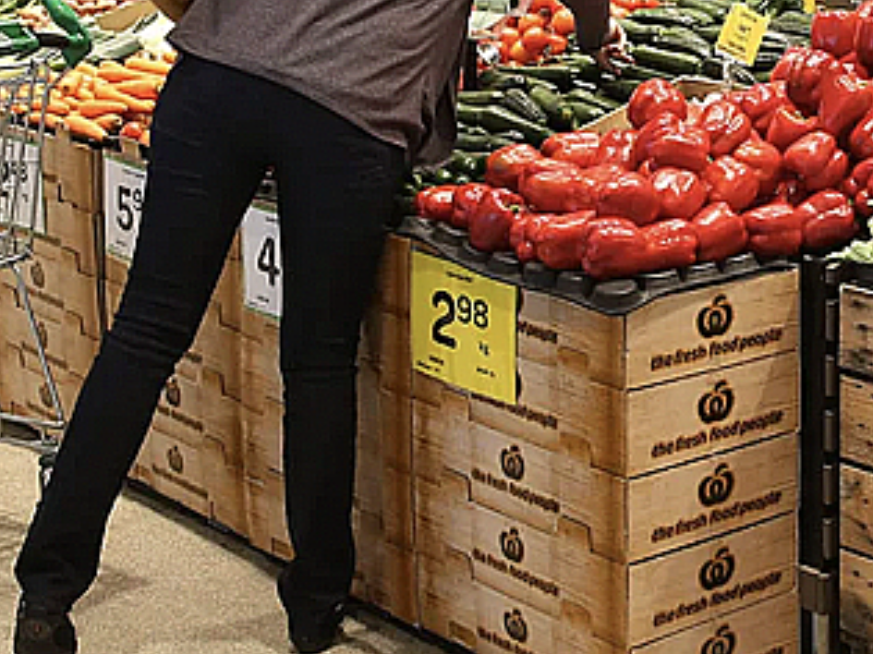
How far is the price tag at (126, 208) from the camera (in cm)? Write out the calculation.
Edges: (123, 161), (123, 261)
Physical size ≈ 22.1 cm
Size in pixels = 261 − 161 = 100 px
Focal length ≈ 2050 px
Depth = focal length × physical size ÷ size in pixels = 2050 × 22.1 ÷ 100 = 453.1 cm
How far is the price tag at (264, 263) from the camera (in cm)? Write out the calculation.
Edges: (259, 206), (263, 314)
Physical size ≈ 21.2 cm
Size in pixels = √((263 − 259)² + (314 − 206)²) = 108 px
Depth = focal length × physical size ÷ size in pixels = 2050 × 21.2 ÷ 108 = 402.4 cm
